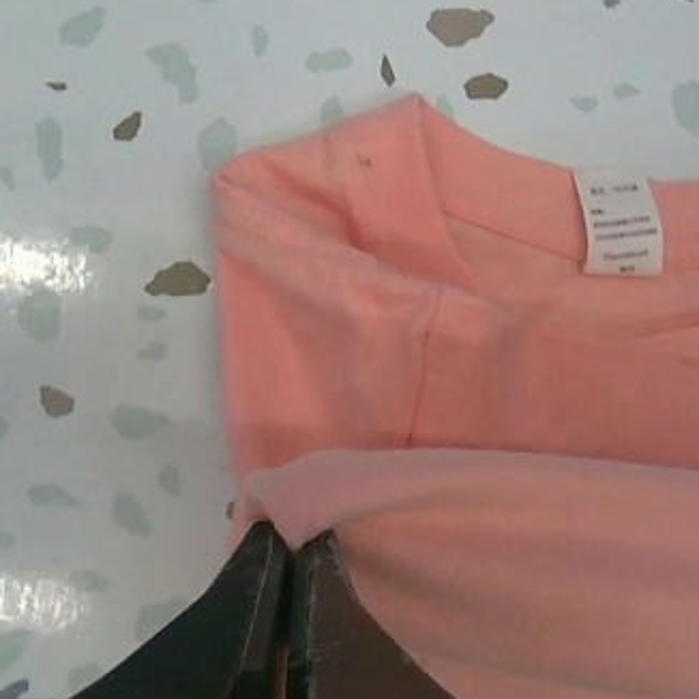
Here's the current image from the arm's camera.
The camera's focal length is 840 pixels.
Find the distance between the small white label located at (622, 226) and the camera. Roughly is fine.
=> 27 cm.
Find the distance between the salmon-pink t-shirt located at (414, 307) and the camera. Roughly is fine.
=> 23 cm.
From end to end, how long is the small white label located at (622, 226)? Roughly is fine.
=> 4 cm.
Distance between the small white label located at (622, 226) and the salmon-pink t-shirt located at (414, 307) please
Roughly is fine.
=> 9 cm.
